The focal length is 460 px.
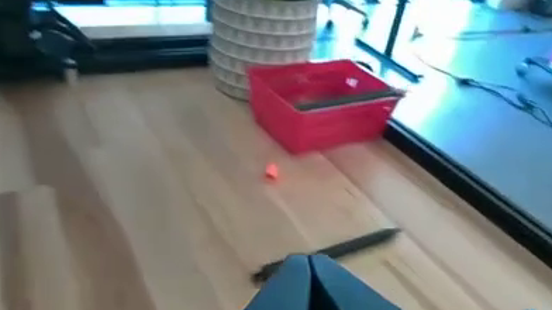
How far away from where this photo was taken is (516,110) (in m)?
2.931

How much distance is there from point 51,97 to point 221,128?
0.195 m

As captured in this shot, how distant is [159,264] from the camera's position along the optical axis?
0.329m

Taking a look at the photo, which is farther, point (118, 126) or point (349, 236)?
point (118, 126)

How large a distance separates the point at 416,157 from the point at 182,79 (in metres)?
0.310

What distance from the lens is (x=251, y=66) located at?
55.9 centimetres

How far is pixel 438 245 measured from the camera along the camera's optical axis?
392mm

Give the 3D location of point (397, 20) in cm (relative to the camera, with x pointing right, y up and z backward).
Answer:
(84.2, 92.3, -326.5)

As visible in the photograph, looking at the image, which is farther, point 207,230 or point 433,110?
point 433,110

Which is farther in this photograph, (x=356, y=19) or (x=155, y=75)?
(x=356, y=19)

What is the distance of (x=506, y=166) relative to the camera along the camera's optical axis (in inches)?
90.08

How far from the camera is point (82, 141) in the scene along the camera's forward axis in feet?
1.480

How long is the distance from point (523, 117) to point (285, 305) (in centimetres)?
318.4

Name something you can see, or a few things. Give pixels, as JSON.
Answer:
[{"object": "red bin", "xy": [324, 102]}]

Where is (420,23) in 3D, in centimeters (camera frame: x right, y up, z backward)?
(128.8, 116.7, -421.4)

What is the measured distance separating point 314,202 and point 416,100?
8.502ft

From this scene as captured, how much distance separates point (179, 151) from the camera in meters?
0.462

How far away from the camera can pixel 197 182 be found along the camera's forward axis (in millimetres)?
422
